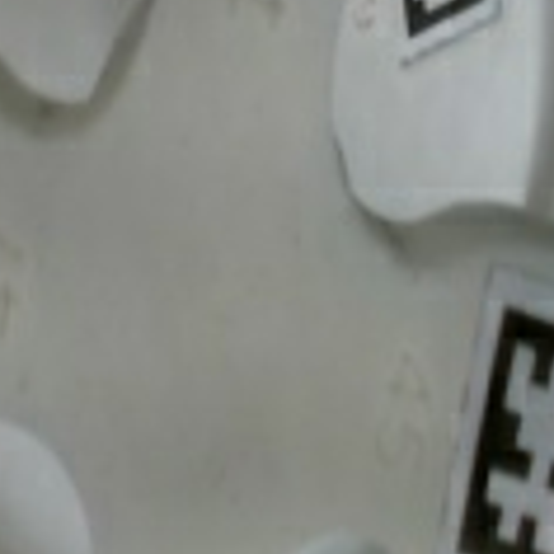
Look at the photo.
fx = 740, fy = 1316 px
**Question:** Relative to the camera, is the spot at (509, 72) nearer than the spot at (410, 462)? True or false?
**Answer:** false

